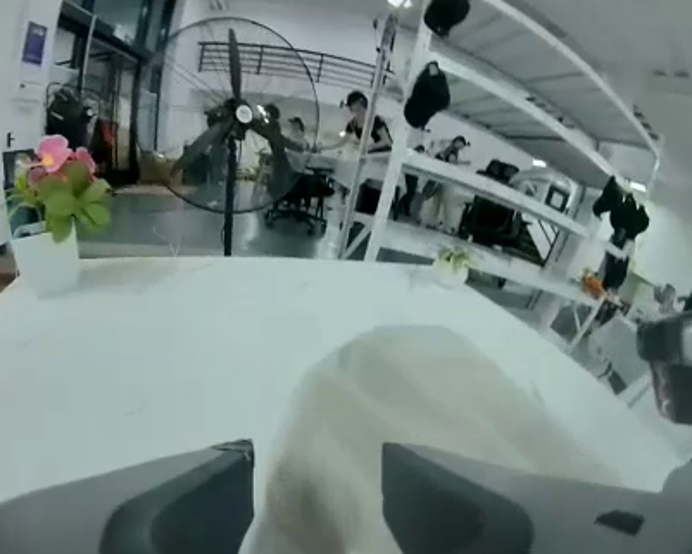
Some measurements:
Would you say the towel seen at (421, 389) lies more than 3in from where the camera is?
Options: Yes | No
Yes
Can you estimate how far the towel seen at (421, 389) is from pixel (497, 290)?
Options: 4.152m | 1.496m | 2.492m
2.492m
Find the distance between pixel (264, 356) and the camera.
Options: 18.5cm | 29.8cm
18.5cm
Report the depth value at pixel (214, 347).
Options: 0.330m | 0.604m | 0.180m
0.180m
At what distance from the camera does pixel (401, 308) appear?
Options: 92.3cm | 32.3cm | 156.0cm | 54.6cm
32.3cm
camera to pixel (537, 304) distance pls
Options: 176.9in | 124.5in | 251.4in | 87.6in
87.6in
